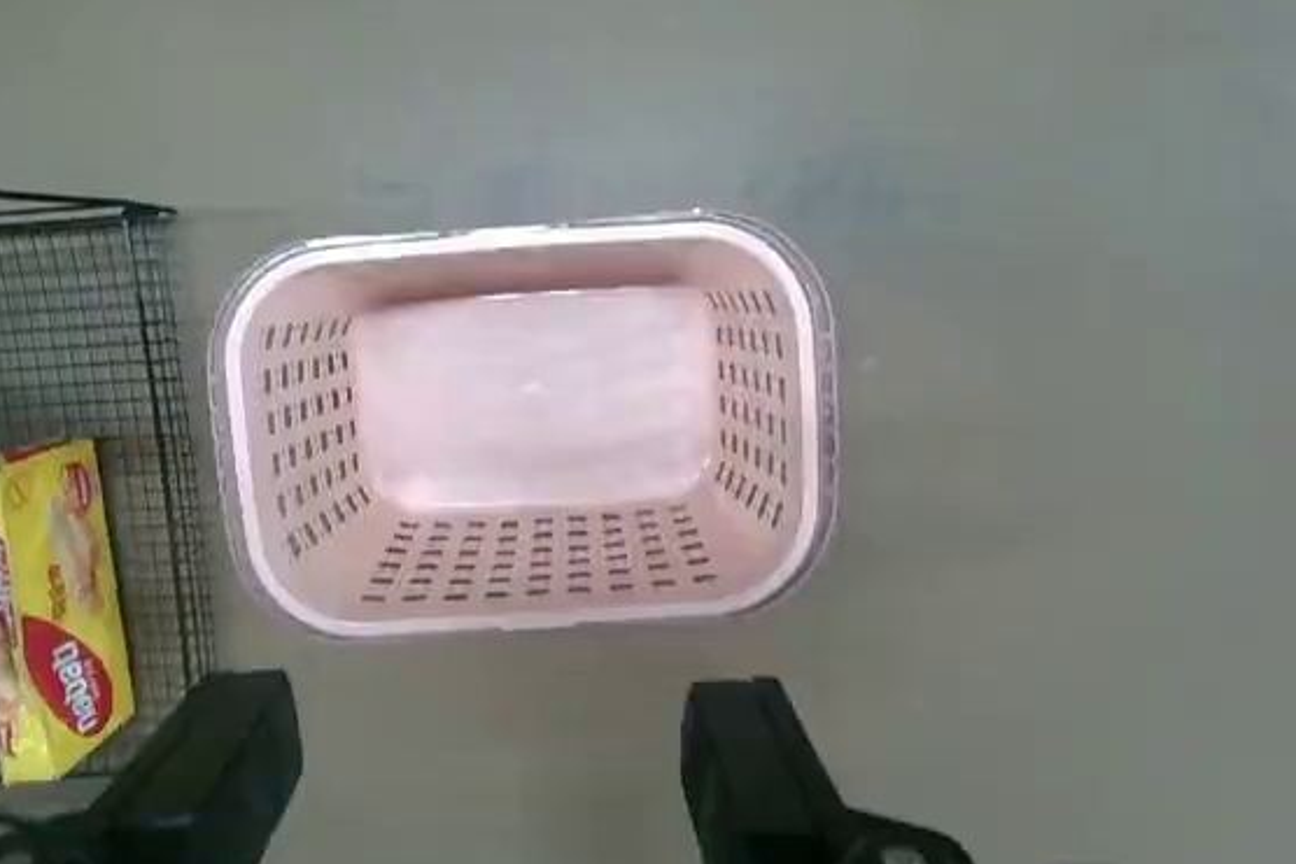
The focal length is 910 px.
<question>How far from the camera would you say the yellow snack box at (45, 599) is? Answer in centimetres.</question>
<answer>About 55.5 centimetres.</answer>
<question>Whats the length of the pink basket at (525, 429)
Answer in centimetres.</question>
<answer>About 29.7 centimetres.</answer>
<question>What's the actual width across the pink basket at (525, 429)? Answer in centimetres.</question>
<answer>About 19.6 centimetres.</answer>
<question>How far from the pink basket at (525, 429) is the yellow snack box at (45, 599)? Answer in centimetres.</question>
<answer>About 31.8 centimetres.</answer>
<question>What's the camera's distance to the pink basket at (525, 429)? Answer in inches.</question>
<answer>About 23.7 inches.</answer>
